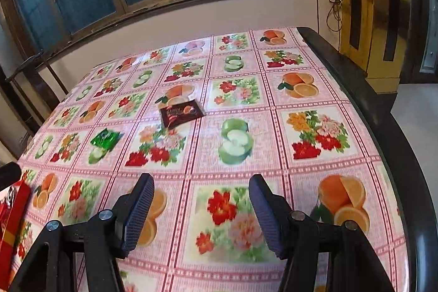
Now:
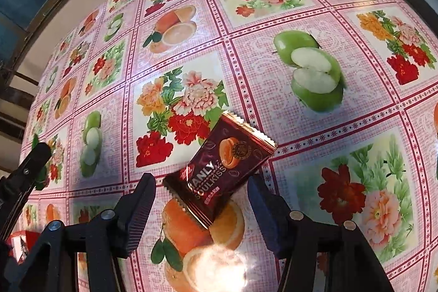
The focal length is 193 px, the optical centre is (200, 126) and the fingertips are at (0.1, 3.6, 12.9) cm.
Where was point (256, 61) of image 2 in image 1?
[208, 131]
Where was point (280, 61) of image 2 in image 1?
[220, 134]
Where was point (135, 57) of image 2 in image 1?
[147, 107]
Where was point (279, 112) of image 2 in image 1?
[205, 158]
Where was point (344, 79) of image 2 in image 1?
[251, 150]
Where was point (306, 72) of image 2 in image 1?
[230, 143]
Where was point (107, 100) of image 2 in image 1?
[121, 126]
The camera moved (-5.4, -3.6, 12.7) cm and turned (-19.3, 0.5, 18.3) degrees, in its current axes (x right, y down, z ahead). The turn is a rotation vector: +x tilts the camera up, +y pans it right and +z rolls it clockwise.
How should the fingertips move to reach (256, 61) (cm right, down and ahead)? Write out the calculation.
Same point in image 1: (208, 131)
Lens distortion: too large to triangulate
Depth by eye ≈ 15.6 cm
Right of the camera ≈ 4.9 cm
Down from the camera ≈ -5.7 cm
Offset = (right, down, depth) − fingertips = (4.9, -5.7, 15.6) − (0.1, 3.6, 12.9) = (4.8, -9.3, 2.7) cm
Between the fingers? no
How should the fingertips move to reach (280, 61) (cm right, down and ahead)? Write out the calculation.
Same point in image 1: (220, 134)
Lens distortion: too large to triangulate
Depth by eye ≈ 14.6 cm
Right of the camera ≈ 6.7 cm
Down from the camera ≈ -5.5 cm
Offset = (right, down, depth) − fingertips = (6.7, -5.5, 14.6) − (0.1, 3.6, 12.9) = (6.6, -9.1, 1.7) cm
Between the fingers? no
